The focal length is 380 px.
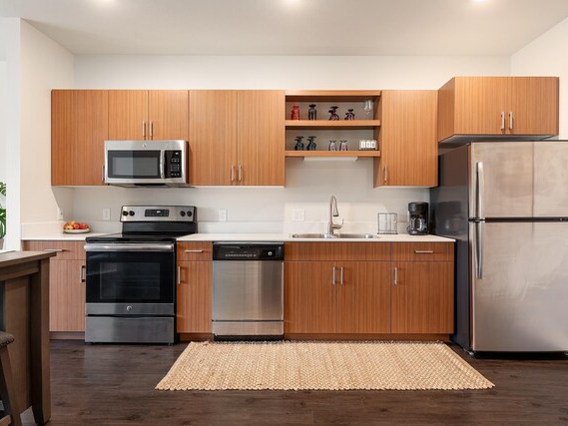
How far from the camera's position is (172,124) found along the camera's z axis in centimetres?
342

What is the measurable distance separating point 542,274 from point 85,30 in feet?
13.7

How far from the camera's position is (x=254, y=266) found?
309cm

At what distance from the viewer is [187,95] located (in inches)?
134

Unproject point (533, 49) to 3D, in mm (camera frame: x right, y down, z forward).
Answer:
(2231, -1463, 3351)

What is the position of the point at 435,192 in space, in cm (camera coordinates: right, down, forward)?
(142, -20, 350)

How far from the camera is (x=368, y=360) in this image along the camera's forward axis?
8.92 ft

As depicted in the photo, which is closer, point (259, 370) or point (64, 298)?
point (259, 370)

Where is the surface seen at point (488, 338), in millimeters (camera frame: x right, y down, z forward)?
(1530, 941, 2803)

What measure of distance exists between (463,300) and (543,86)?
6.16 ft

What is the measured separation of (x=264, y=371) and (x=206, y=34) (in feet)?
9.13

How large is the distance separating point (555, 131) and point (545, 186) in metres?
0.63

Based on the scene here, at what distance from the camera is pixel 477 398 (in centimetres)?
221

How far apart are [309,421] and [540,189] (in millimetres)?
2313

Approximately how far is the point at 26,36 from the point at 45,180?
47.1 inches

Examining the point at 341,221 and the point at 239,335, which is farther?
the point at 341,221

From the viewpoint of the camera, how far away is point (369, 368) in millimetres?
2583

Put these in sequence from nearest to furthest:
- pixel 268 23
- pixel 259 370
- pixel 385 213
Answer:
1. pixel 259 370
2. pixel 268 23
3. pixel 385 213

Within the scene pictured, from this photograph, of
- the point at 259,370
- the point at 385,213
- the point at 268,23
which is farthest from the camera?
the point at 385,213

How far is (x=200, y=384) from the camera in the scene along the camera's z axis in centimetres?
236

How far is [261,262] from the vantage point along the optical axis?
10.1 feet

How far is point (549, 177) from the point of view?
2.77 meters

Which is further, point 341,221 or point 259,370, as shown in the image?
point 341,221
